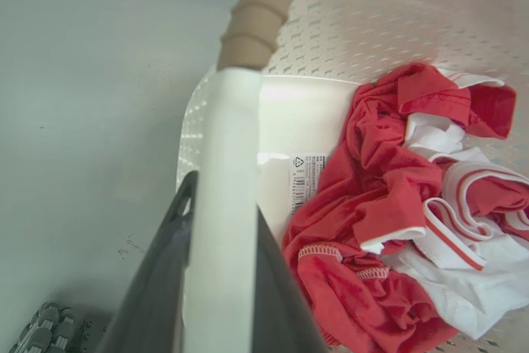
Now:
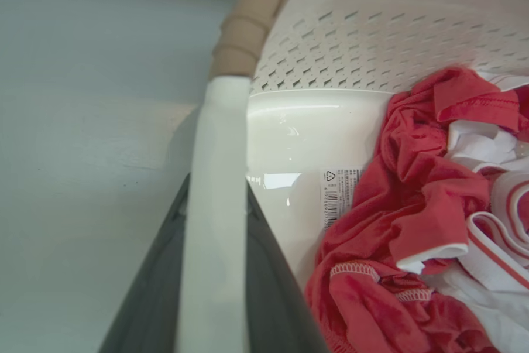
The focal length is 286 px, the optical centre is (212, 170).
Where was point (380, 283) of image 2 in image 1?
[342, 263]
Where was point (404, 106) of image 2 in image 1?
[369, 97]
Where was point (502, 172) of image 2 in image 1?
[454, 162]
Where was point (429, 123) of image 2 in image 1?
[390, 114]
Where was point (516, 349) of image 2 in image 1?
[459, 319]
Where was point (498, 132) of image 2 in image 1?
[450, 125]
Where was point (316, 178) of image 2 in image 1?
[286, 163]
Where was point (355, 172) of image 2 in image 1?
[321, 158]
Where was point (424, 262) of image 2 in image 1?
[383, 243]
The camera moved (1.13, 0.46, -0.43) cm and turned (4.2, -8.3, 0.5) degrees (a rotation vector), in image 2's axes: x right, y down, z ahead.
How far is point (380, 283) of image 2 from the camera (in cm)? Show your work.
In image 1: (342, 263)
Lens distortion: small
Corrected for the turn = (342, 263) rotated by (-4.2, 8.3, -0.5) degrees = (402, 294)
Disparity in x = 402 − 380 = 22 px
Pixels from centre = 402 − 212 = 190 px
Depth = (focal length × move right − pixels from centre × move ahead) ÷ disparity = (286 × 1.13 − 190 × (-0.43)) ÷ 22 = (323.18 − (-81.7)) ÷ 22 = 404.88 ÷ 22 = 18.4 cm
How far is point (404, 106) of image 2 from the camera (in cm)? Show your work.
In image 1: (369, 97)
Lens distortion: small
Corrected for the turn = (369, 97) rotated by (-4.2, 8.3, -0.5) degrees = (424, 111)
Disparity in x = 424 − 404 = 20 px
Pixels from centre = 424 − 212 = 212 px
Depth = (focal length × move right − pixels from centre × move ahead) ÷ disparity = (286 × 1.13 − 212 × (-0.43)) ÷ 20 = (323.18 − (-91.16)) ÷ 20 = 414.34 ÷ 20 = 20.7 cm
